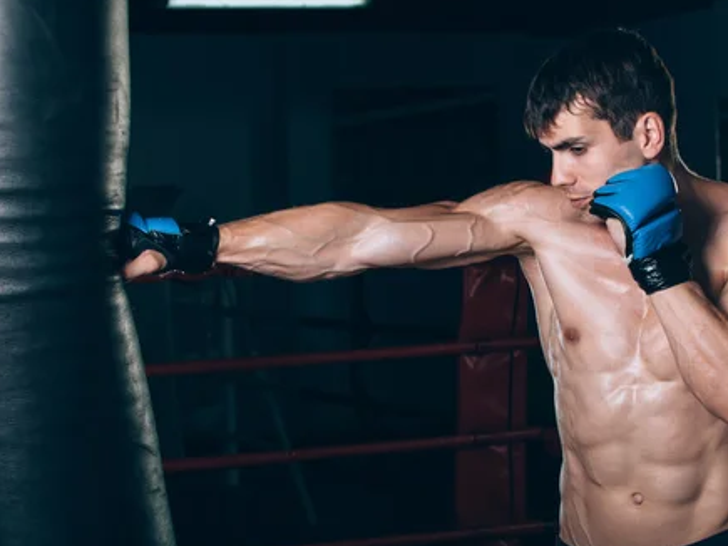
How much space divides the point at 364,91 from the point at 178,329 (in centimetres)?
214

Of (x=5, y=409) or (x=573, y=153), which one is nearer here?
(x=5, y=409)

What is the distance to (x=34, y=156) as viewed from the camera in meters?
1.56

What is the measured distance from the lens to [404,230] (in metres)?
1.92

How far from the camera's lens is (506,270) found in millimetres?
3078

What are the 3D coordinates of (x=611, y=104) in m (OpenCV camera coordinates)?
(0.41, -0.28, 1.84)

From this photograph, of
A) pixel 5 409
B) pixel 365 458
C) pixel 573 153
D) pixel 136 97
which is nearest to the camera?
pixel 5 409

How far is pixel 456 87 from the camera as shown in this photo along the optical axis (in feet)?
26.3

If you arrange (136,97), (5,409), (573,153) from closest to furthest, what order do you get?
1. (5,409)
2. (573,153)
3. (136,97)

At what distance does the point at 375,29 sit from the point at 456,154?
3.43ft

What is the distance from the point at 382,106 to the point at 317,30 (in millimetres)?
689

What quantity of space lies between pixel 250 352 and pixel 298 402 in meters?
1.81

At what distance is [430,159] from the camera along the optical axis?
7984mm

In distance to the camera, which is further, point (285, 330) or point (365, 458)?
point (285, 330)

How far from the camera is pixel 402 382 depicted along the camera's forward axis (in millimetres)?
7947

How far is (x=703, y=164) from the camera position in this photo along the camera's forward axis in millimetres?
6819

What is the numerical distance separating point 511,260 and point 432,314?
5.01 metres

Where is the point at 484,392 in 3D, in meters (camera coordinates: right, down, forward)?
(0.33, 0.33, 3.06)

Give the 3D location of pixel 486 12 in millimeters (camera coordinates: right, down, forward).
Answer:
(817, -1740, 7494)

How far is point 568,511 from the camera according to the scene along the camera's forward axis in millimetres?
2038

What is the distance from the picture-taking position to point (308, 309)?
24.7 feet

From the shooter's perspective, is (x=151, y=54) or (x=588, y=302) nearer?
(x=588, y=302)

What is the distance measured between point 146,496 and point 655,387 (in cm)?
85
